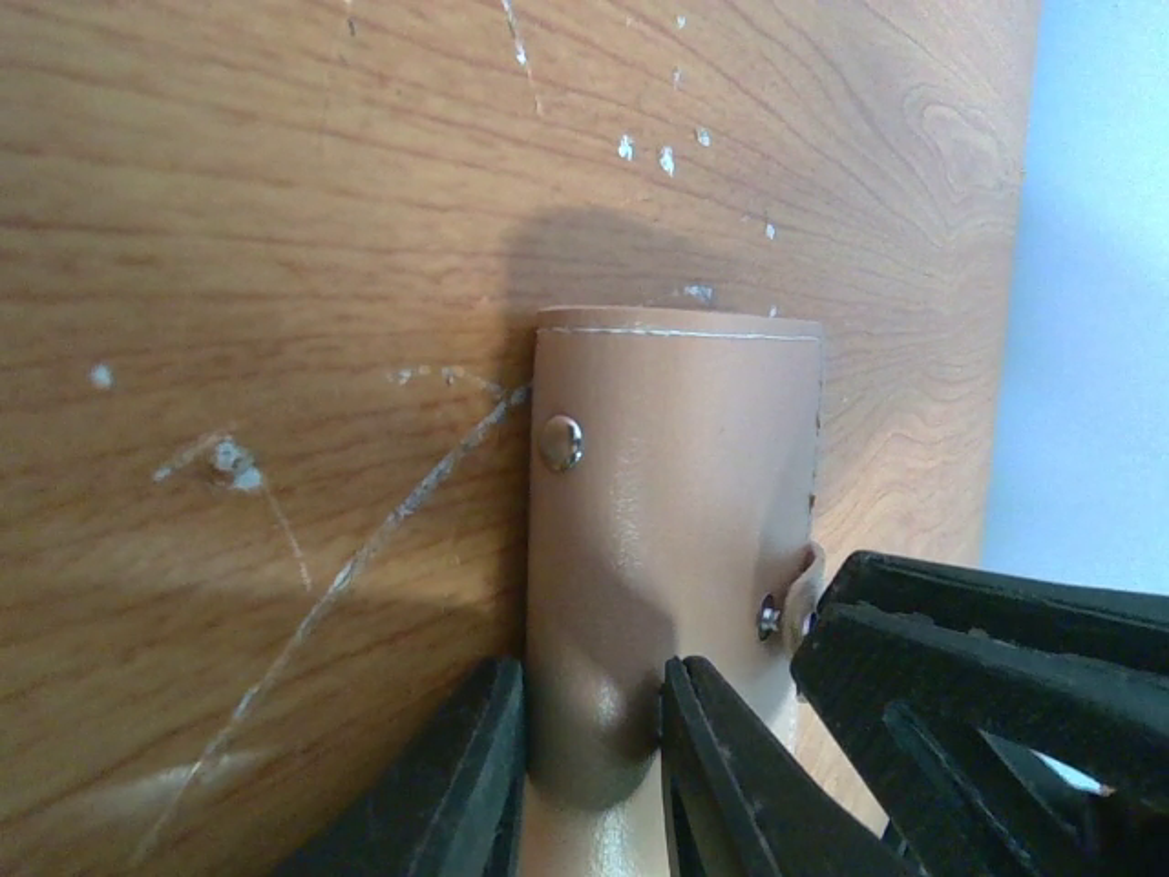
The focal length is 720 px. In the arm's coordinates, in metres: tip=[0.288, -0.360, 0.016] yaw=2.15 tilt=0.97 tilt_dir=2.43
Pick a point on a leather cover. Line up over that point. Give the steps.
Leather cover: at (663, 539)
Spot straight below the gripper: (588, 702)
Gap right in the image ≈ 0.006 m
Gap up in the image ≈ 0.022 m
Image right, in the arm's axes = (cos(yaw), sin(yaw)) = (cos(2.15), sin(2.15)) = (-0.547, 0.837)
Image up, in the arm's axes = (-sin(yaw), cos(yaw)) = (-0.837, -0.547)
Move = gap right × image right + gap up × image up = 0.006 × (-0.547, 0.837) + 0.022 × (-0.837, -0.547) = (-0.022, -0.007) m
Target = tip + move = (0.288, -0.360) + (-0.022, -0.007) = (0.266, -0.367) m
Length of the move = √((-0.022)² + (-0.007)²) = 0.023 m
Already lined up (within 0.02 m)? 0.023 ≥ 0.02, so no
